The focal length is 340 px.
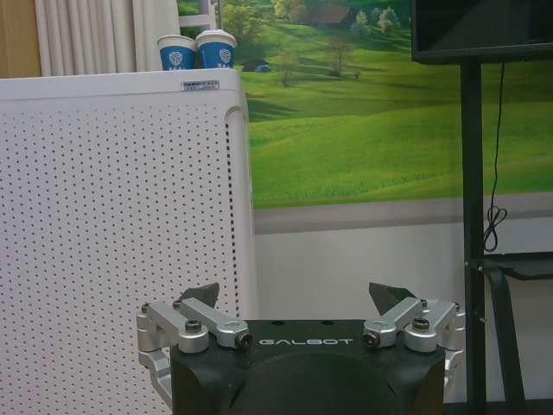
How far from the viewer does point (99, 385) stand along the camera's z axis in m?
0.658

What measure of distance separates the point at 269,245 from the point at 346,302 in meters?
0.323

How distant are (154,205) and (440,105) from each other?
0.962m

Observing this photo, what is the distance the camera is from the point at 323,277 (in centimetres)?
114.4

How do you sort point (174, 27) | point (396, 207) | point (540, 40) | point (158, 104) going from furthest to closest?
point (396, 207) → point (174, 27) → point (540, 40) → point (158, 104)

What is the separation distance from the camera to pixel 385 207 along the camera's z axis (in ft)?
3.708

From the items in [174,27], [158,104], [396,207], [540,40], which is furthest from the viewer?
[396,207]

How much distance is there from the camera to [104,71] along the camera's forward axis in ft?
3.130

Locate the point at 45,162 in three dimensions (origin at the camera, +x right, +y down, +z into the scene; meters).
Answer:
(-0.434, -0.094, 0.632)

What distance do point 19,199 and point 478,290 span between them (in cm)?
118.0

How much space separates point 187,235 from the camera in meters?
0.644

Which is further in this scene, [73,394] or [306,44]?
[306,44]

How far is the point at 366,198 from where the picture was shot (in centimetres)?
112.8

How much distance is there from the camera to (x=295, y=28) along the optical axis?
1.094 m

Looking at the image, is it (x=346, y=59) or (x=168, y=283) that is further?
(x=346, y=59)

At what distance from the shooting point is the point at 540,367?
3.835 ft

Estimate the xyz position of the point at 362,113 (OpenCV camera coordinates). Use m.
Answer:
(0.277, -0.324, 1.111)

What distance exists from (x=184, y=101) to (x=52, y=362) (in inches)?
22.12

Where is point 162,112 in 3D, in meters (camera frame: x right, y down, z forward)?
(-0.214, -0.186, 0.630)

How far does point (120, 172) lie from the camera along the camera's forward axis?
2.083 feet

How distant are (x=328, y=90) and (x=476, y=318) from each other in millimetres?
841

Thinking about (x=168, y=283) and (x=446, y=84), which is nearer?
(x=168, y=283)

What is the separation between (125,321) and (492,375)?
3.966 ft
